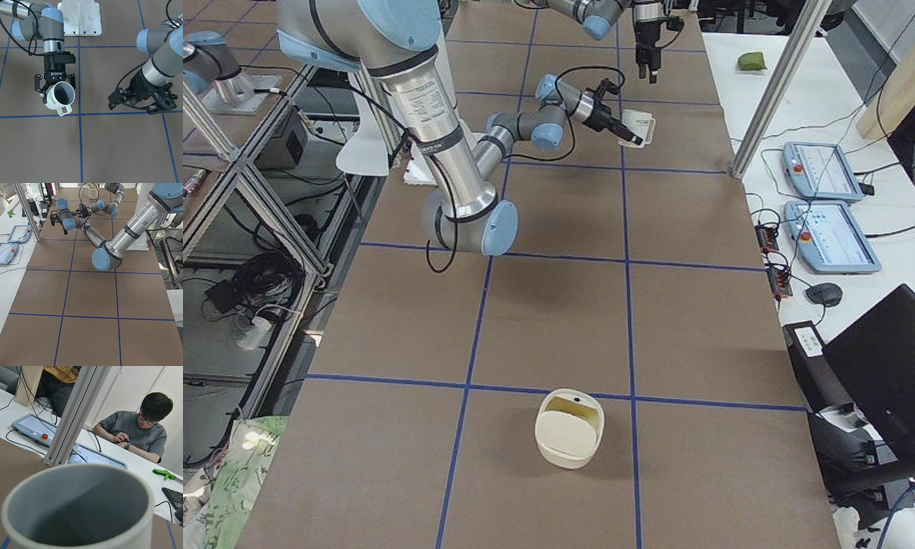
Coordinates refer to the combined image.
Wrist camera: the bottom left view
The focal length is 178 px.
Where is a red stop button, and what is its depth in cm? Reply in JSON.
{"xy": [45, 436], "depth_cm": 82.2}
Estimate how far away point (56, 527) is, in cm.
14.6
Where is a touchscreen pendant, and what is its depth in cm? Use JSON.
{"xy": [35, 429], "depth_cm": 87.8}
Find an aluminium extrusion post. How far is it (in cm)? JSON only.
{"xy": [68, 420], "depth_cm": 46.7}
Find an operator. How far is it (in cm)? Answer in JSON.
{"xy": [137, 429], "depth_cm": 139.0}
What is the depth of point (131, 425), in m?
1.406
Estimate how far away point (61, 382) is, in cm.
147.5
